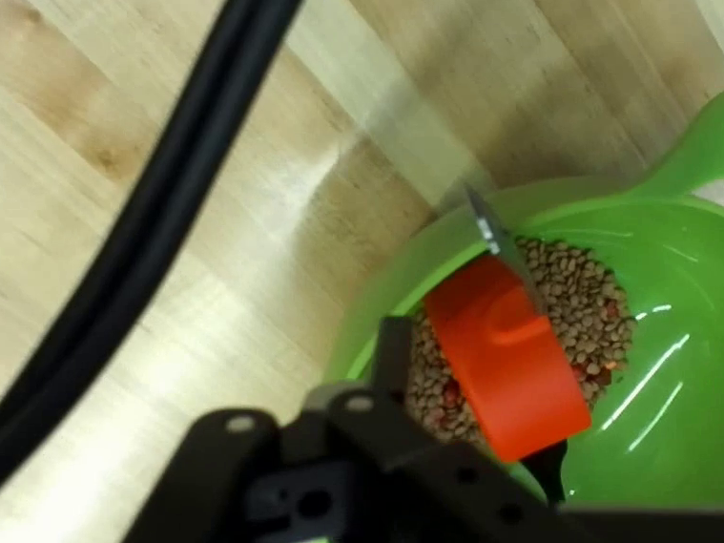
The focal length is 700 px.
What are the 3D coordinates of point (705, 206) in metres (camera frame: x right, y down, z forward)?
(0.104, -0.020, 0.202)

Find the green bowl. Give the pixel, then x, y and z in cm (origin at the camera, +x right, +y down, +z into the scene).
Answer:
[683,412], at (14.0, 6.2, 28.9)

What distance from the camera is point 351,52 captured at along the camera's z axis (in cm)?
25.5

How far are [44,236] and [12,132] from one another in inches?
1.45

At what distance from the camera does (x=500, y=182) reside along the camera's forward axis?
0.280 m

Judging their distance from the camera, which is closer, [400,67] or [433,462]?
[433,462]

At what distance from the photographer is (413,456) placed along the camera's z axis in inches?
3.82

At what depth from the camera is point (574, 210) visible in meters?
0.191

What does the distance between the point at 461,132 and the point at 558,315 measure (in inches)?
3.37

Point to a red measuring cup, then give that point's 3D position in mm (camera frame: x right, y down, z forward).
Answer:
[508, 365], at (46, 29, 215)

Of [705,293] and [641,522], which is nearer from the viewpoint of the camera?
[641,522]

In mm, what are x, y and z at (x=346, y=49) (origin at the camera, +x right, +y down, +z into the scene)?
(-5, -80, 255)

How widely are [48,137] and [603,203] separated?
0.185m

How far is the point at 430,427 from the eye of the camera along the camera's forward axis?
0.300 m

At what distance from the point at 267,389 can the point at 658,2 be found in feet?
0.726

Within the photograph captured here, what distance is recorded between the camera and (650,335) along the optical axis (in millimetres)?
295

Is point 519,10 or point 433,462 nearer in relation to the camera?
point 433,462

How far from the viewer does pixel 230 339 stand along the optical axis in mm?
289

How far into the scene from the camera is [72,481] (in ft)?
0.989
